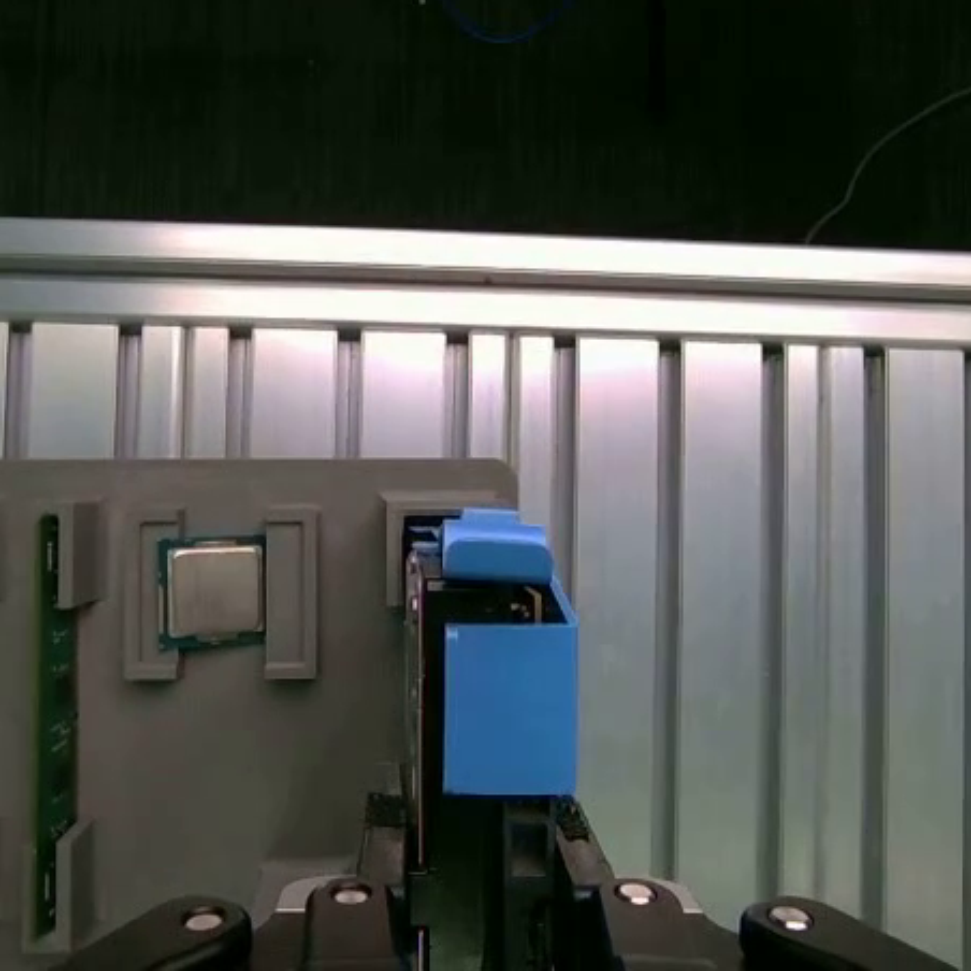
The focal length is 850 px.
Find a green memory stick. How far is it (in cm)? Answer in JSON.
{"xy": [54, 725], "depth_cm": 27.6}
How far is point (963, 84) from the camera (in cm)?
117.4
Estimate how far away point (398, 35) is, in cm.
113.1
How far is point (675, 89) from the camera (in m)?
1.146
